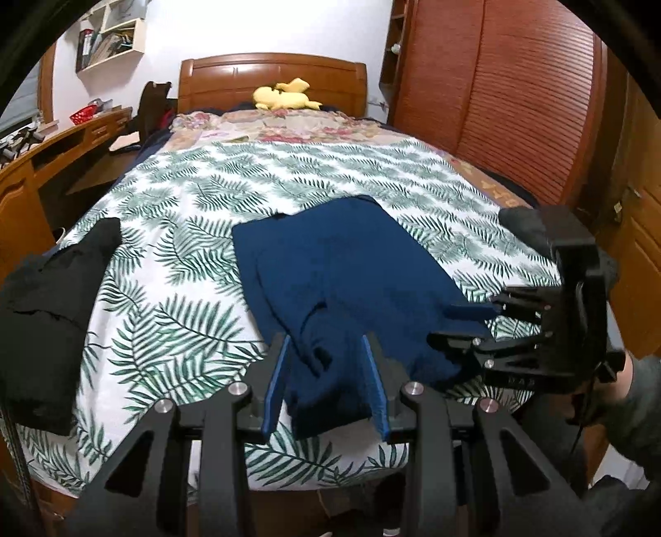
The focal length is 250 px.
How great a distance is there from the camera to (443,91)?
107.2cm

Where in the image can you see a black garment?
(53, 301)

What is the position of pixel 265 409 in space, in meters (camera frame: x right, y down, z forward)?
(-0.020, 0.043, 0.071)

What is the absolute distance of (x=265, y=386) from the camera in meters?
0.08

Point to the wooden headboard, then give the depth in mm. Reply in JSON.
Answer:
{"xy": [272, 70], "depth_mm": 1384}

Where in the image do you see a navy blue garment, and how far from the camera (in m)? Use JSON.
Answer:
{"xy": [351, 268], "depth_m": 0.275}

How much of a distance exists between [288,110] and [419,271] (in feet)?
5.22

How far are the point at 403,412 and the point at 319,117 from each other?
1.69 m

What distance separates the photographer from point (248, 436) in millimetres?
63

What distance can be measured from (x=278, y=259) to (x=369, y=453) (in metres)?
0.22

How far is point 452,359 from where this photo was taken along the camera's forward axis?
19.6 centimetres

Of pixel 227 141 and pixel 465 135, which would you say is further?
pixel 465 135

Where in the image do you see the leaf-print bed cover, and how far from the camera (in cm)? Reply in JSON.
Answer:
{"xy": [173, 231], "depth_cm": 38.0}

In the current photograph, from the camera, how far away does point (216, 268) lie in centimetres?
33.6

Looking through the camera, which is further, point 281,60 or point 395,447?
point 281,60

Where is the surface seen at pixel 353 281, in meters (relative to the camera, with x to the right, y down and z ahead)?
(0.025, 0.007, 0.259)

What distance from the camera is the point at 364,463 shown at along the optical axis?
17.4 cm

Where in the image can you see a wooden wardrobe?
(516, 103)

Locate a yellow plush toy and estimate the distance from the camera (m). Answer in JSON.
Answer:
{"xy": [285, 96], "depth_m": 1.405}

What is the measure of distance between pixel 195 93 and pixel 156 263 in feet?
5.74

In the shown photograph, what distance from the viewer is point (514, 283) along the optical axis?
36.5 cm

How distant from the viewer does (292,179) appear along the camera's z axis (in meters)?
0.61

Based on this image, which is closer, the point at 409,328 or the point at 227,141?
the point at 409,328
